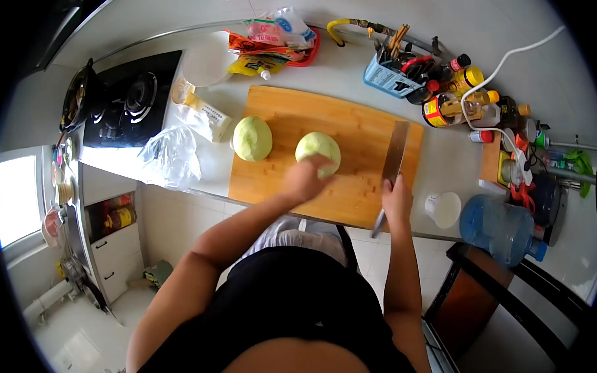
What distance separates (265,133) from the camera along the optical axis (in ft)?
1.655

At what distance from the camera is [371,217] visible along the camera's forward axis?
1.933ft

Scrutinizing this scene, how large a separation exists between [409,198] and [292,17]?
0.540 metres

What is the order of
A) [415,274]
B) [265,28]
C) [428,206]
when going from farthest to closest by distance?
[428,206] → [265,28] → [415,274]

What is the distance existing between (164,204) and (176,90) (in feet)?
4.263

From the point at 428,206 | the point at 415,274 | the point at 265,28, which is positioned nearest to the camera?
the point at 415,274

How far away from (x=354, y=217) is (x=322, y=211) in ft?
0.333

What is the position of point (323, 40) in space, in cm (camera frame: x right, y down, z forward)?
(7.6, -46.7, 51.5)

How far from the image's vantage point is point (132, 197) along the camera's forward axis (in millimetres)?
1348

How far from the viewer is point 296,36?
0.449 meters

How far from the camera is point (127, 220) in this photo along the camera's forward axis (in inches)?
47.05

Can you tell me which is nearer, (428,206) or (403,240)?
(403,240)

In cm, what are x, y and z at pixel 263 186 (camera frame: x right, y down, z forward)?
(-10.3, 0.1, 58.3)

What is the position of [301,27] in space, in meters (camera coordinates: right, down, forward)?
(0.005, -0.434, 0.423)

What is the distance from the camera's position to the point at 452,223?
505 mm

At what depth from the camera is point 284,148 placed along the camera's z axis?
561mm

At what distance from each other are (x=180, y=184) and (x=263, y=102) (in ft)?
1.121

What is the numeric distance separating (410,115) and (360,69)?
22.2cm

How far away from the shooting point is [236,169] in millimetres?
579

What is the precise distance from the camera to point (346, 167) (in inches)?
22.03

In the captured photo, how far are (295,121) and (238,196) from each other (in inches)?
10.82
